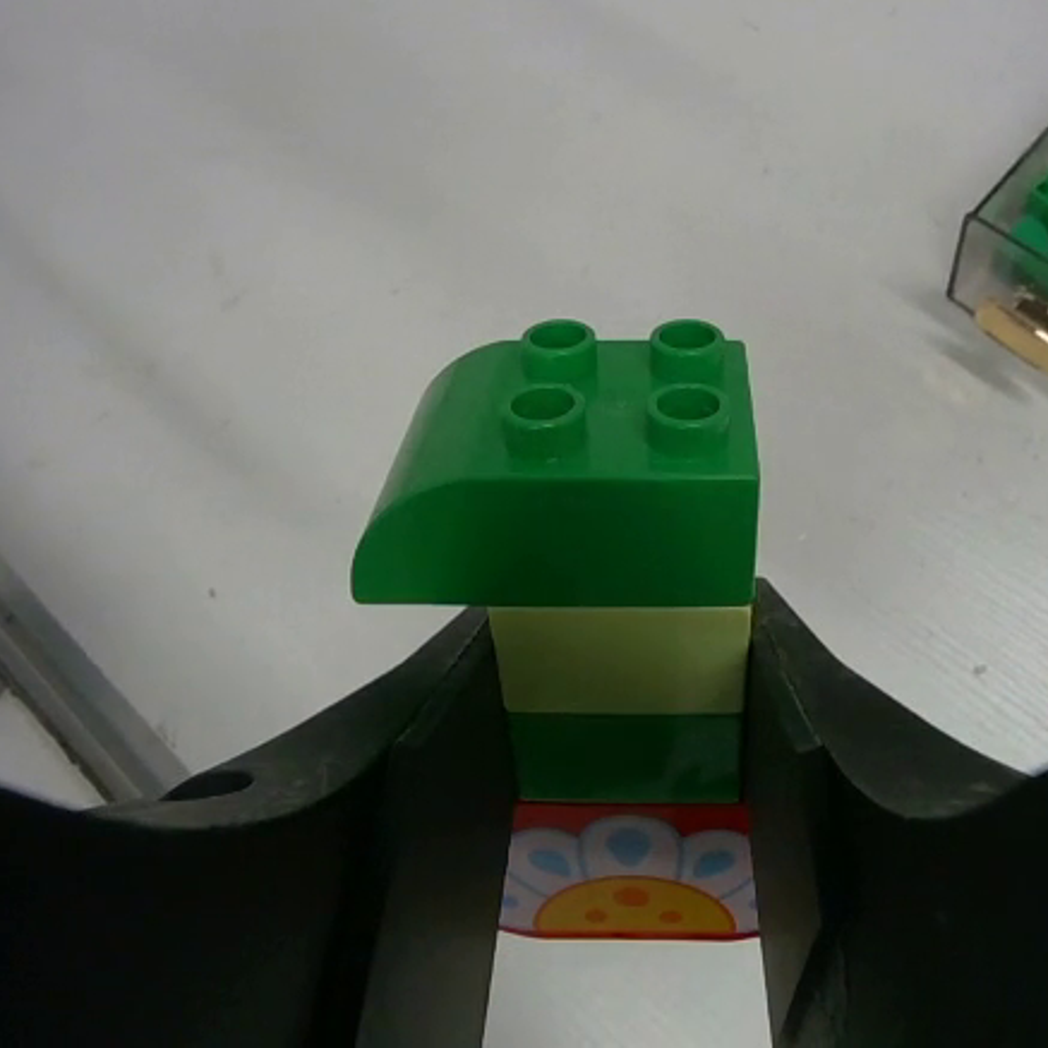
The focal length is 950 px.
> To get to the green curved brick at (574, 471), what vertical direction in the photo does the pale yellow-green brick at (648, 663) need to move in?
up
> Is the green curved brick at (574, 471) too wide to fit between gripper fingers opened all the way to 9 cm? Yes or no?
No
